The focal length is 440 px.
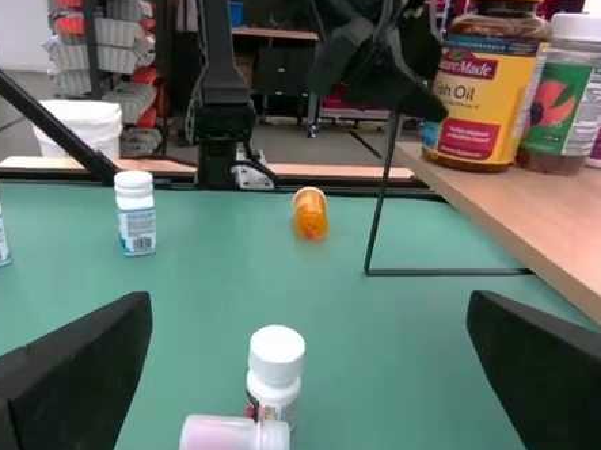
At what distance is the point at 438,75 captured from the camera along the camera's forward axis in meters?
0.335

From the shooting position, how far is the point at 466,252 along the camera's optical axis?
553 mm

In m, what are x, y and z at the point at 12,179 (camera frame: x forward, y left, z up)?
(0.604, 0.419, 0.066)

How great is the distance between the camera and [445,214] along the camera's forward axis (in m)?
0.651

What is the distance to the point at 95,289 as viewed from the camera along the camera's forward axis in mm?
403

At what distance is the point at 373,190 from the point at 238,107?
0.823 ft

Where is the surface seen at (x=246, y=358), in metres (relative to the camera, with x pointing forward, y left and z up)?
(0.347, 0.044, -0.107)

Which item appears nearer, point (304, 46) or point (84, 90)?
point (84, 90)

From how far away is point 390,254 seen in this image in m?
0.529

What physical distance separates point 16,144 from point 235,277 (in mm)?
3292

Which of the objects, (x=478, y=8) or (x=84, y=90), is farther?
(x=84, y=90)

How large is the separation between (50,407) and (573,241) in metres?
0.270

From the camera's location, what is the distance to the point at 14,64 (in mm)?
4406

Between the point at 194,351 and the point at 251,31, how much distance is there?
370.9 centimetres

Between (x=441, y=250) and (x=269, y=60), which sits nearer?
(x=441, y=250)

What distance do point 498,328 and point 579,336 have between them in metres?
0.018

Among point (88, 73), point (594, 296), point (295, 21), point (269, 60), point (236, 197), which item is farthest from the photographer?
point (269, 60)

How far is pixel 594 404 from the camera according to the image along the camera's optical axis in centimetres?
7.3

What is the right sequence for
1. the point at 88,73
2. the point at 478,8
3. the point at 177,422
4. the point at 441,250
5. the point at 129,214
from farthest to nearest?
the point at 88,73 > the point at 441,250 > the point at 129,214 > the point at 478,8 > the point at 177,422

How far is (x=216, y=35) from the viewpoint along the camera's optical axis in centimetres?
57.4

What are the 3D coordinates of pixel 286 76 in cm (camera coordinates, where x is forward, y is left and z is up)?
(364.1, 12.3, 122.5)

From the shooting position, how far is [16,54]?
436.9 cm

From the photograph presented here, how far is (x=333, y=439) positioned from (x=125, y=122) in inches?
107.64
